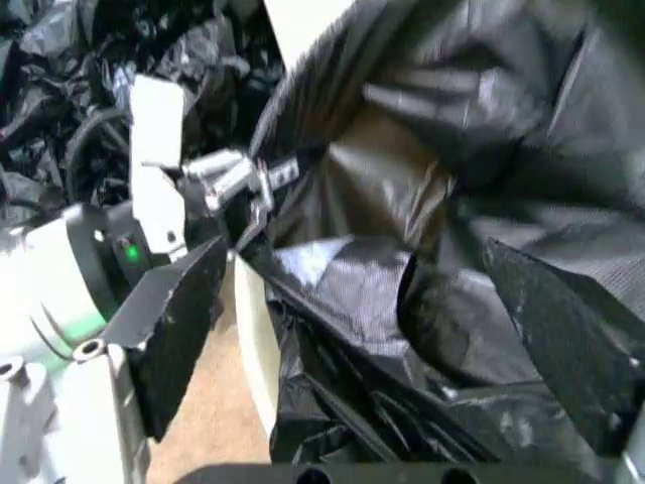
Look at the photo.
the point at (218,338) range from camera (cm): 68.1
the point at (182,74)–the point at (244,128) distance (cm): 15.6
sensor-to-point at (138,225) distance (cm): 23.3
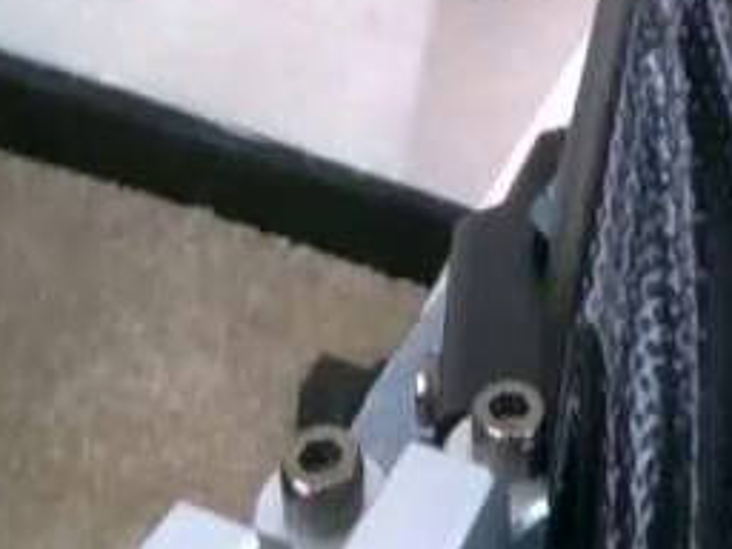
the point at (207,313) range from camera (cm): 50.8
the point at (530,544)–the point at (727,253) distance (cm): 2.9
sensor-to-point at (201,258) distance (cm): 51.9
